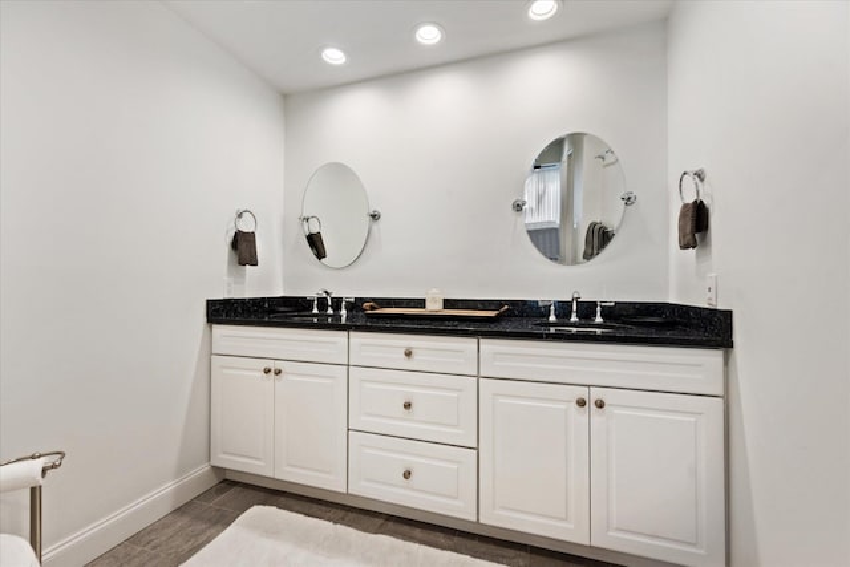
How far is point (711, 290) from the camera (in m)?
1.467
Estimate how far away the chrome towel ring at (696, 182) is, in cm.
159.1
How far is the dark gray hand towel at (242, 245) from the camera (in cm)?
223.4
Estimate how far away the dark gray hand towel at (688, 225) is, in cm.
154.9
